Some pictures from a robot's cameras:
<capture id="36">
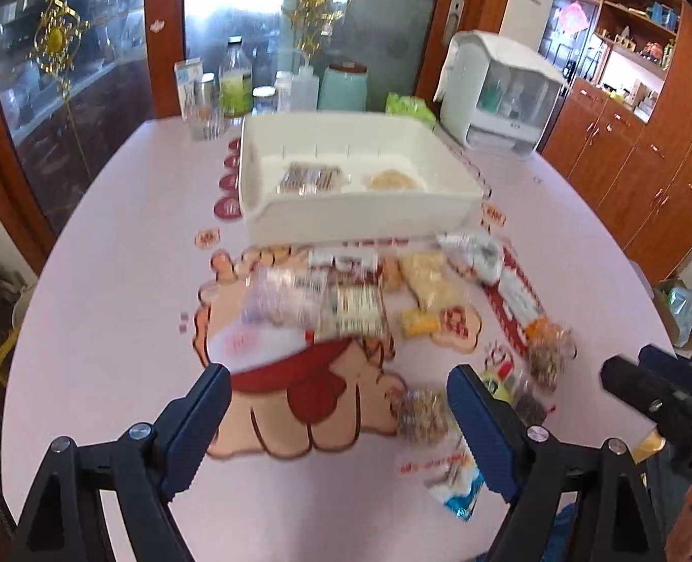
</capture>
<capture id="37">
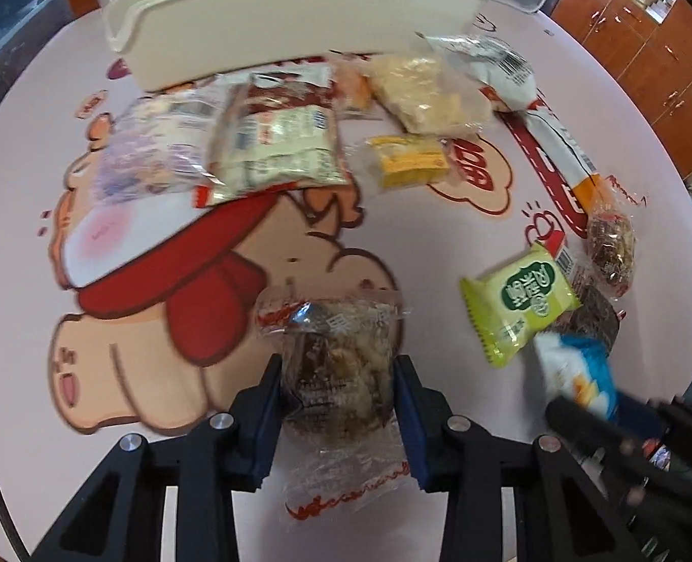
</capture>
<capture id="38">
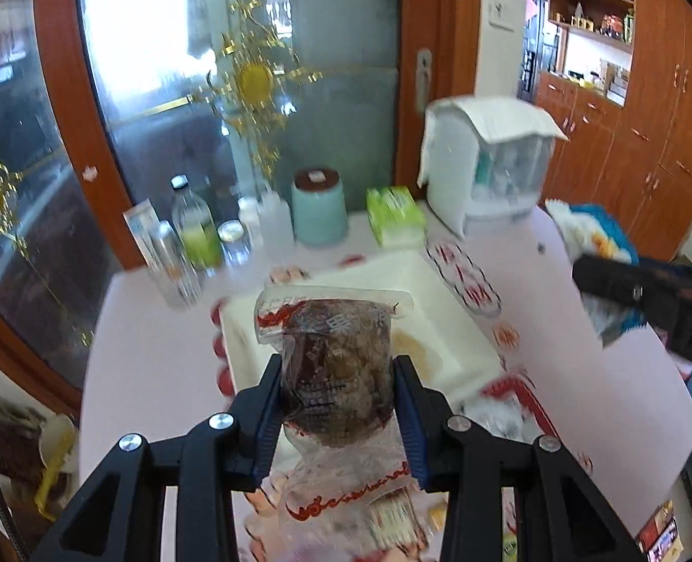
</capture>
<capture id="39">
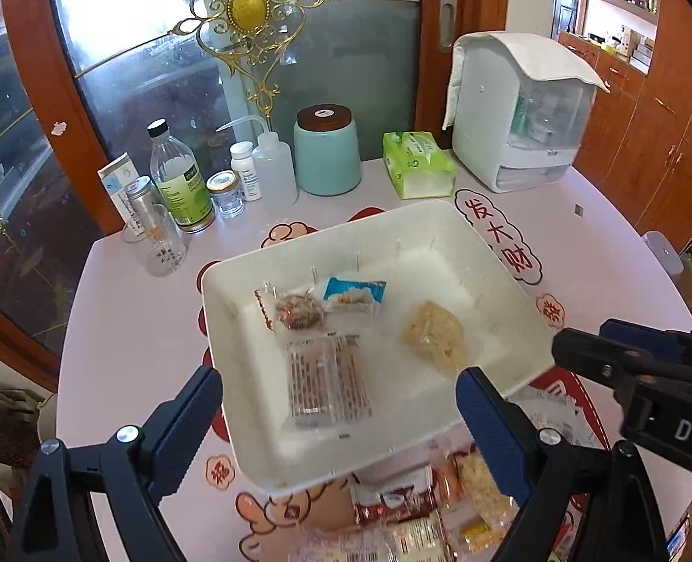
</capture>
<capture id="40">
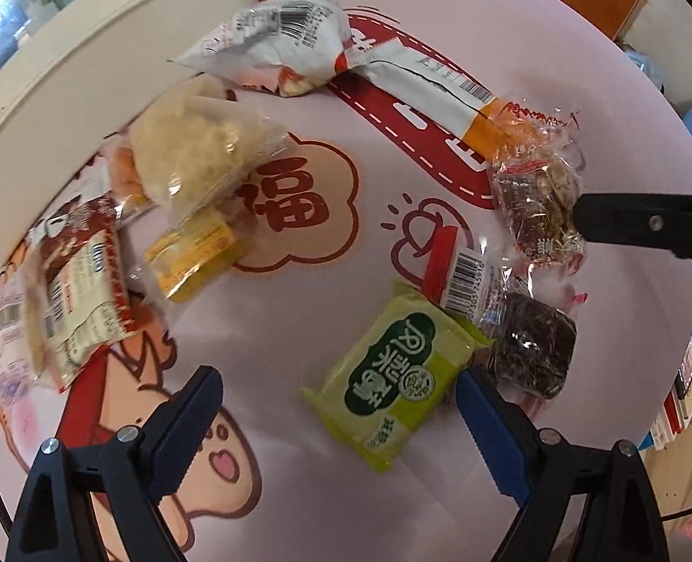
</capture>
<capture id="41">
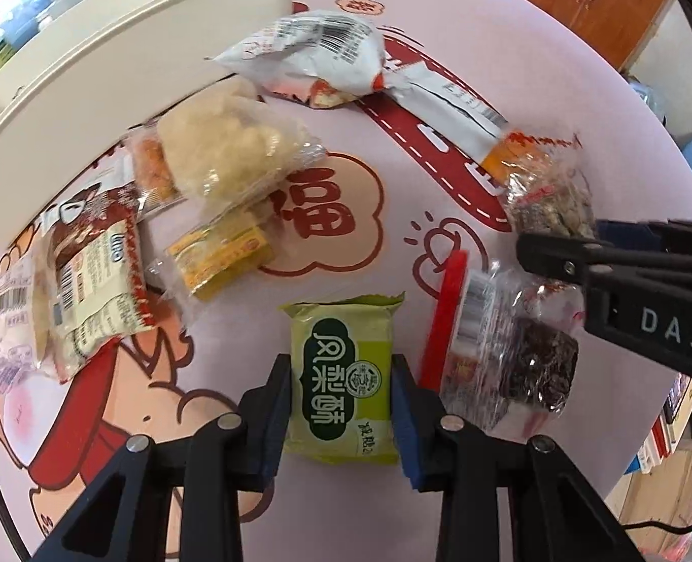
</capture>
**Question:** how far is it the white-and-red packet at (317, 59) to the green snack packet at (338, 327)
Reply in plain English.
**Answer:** Measured point to point, the white-and-red packet at (317, 59) and the green snack packet at (338, 327) are 14.1 centimetres apart.

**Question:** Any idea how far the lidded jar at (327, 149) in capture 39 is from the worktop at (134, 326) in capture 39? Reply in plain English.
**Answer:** The segment joining the lidded jar at (327, 149) in capture 39 and the worktop at (134, 326) in capture 39 has a length of 39.7 centimetres.

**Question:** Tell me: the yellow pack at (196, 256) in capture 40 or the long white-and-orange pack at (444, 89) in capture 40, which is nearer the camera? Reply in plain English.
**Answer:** Between the yellow pack at (196, 256) in capture 40 and the long white-and-orange pack at (444, 89) in capture 40, the lens is nearest to the yellow pack.

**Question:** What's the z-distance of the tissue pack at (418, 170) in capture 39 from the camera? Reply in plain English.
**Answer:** The range from the camera to the tissue pack at (418, 170) in capture 39 is 47.3 centimetres.

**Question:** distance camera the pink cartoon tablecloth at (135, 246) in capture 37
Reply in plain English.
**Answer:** Looking through the camera, the pink cartoon tablecloth at (135, 246) in capture 37 is about 14.6 centimetres away.

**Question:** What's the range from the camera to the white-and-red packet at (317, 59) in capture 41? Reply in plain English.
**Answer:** The camera sees the white-and-red packet at (317, 59) in capture 41 at a depth of 13.9 centimetres.

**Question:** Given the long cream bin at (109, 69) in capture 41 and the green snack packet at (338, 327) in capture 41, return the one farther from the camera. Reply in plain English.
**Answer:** Given the long cream bin at (109, 69) in capture 41 and the green snack packet at (338, 327) in capture 41, the farther one from the lens is the long cream bin.

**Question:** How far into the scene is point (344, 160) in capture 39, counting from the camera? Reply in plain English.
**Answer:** Point (344, 160) in capture 39 sits 47.7 centimetres from the camera.

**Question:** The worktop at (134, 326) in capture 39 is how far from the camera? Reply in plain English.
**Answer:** In camera coordinates, the worktop at (134, 326) in capture 39 has a depth of 37.9 centimetres.

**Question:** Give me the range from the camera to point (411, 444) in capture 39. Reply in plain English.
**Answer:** Point (411, 444) in capture 39 lies at roughly 21.6 centimetres from the camera.

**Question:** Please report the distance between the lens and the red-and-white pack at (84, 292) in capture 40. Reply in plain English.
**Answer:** Measured from the camera, the red-and-white pack at (84, 292) in capture 40 is 11.7 centimetres away.

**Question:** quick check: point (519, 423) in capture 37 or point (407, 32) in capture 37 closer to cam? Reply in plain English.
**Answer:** Point (519, 423) in capture 37 and point (407, 32) in capture 37 differ in depth, and the closer of them is point (519, 423) in capture 37.

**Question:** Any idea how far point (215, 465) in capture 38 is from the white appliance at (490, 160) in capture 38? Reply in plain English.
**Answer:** As the crow flies, point (215, 465) in capture 38 to the white appliance at (490, 160) in capture 38 is 63.1 centimetres.

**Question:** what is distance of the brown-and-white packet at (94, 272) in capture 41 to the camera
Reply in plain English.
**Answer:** The brown-and-white packet at (94, 272) in capture 41 has a depth from the camera of 12.0 centimetres.

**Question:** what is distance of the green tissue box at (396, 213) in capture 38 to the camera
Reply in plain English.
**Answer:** The photo places the green tissue box at (396, 213) in capture 38 at a depth of 60.2 centimetres.

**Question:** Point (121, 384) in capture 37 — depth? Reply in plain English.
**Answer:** Along the camera's viewing axis, point (121, 384) in capture 37 is 12.2 centimetres out.

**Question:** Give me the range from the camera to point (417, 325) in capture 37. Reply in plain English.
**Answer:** The depth of point (417, 325) in capture 37 is 15.1 centimetres.

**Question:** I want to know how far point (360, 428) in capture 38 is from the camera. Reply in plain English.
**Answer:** The z-distance from the camera to point (360, 428) in capture 38 is 9.7 centimetres.

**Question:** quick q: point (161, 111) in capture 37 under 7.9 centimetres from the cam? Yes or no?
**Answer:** no

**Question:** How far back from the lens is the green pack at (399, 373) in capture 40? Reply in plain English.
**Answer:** The distance between the camera and the green pack at (399, 373) in capture 40 comes out to 11.1 centimetres.

